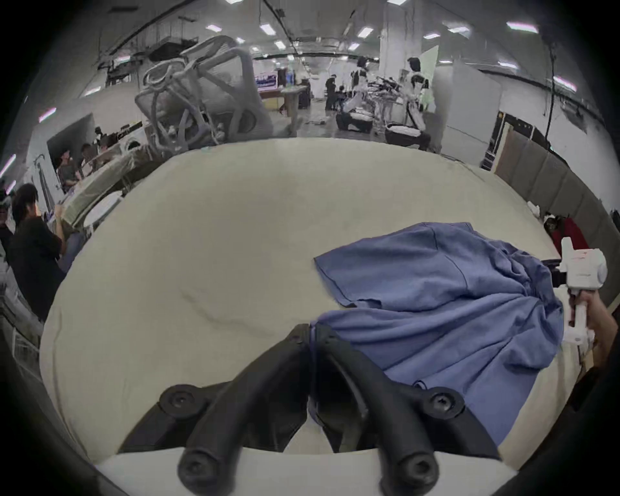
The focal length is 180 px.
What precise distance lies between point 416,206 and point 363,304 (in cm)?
28.8

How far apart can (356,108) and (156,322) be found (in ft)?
13.42

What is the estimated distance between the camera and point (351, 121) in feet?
9.33

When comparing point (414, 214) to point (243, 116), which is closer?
point (414, 214)

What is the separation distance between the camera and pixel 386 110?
269.8cm

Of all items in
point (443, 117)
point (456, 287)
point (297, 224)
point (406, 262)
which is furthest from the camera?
point (443, 117)

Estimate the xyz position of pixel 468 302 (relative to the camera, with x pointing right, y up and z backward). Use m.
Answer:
(0.217, -0.075, -0.185)

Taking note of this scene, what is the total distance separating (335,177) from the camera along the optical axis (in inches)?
17.78

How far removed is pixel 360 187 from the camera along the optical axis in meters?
0.41

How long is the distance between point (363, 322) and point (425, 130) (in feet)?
10.75

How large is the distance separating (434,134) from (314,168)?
334.0cm

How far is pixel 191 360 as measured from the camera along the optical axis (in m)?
0.16

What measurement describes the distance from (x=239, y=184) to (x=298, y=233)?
0.25 m

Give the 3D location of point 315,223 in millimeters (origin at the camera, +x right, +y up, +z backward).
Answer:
(10, 44, -319)

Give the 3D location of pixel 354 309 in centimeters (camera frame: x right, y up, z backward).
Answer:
(5.0, -6.9, -19.8)

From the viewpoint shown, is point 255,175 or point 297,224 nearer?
point 297,224

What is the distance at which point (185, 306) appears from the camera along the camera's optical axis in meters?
0.21

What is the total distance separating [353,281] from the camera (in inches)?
9.14

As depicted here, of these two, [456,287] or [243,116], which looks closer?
[456,287]

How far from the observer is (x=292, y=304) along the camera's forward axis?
8.46 inches

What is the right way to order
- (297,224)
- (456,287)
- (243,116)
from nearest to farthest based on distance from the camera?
1. (456,287)
2. (297,224)
3. (243,116)

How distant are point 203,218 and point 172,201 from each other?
0.18 meters

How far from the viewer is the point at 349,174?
1.531 feet
